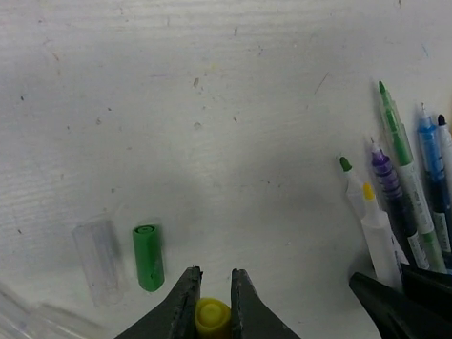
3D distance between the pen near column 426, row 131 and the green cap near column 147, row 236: 0.153 meters.
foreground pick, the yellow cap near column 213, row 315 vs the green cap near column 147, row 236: The yellow cap.
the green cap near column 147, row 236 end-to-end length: 0.034 meters.
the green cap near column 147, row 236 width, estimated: 0.012 meters.
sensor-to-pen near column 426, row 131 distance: 0.194 meters.
